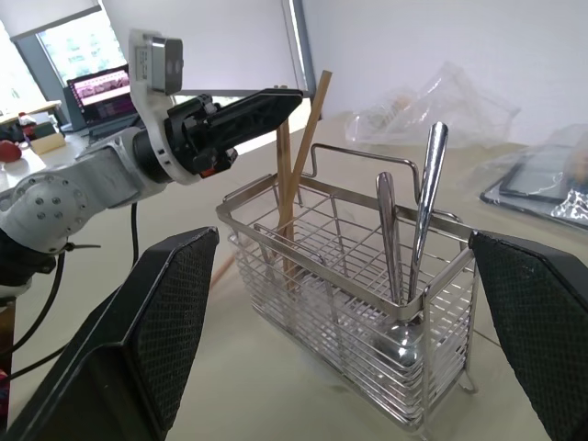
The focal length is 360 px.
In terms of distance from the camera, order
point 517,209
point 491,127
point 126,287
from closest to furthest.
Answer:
point 126,287 → point 517,209 → point 491,127

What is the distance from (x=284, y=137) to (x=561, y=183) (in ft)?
1.218

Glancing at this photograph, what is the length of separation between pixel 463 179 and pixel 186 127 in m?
0.441

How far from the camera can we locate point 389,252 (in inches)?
10.55

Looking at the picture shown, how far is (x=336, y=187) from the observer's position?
0.305 meters

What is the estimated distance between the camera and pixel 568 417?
0.064 metres

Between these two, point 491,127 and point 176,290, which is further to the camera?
point 491,127

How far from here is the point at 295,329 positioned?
34.5cm

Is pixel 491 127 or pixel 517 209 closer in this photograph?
pixel 517 209

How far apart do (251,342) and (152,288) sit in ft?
1.045

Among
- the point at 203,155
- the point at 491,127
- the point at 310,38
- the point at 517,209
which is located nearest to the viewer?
the point at 203,155

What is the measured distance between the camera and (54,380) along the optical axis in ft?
0.171

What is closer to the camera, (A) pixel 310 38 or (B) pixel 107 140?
(B) pixel 107 140

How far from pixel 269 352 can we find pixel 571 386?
0.310 m

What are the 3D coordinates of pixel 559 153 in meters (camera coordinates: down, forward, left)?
(-0.094, 0.507, -0.382)

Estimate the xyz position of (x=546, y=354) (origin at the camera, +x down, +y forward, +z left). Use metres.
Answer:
(0.026, 0.069, -0.050)

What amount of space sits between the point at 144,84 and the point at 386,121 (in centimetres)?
53.3

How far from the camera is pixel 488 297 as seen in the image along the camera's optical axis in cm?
9.2

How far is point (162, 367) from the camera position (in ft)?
0.214

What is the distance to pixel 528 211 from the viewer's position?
17.60 inches

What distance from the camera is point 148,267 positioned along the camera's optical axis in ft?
0.232

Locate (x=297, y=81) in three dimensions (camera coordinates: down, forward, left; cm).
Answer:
(-45.6, 118.7, -2.6)
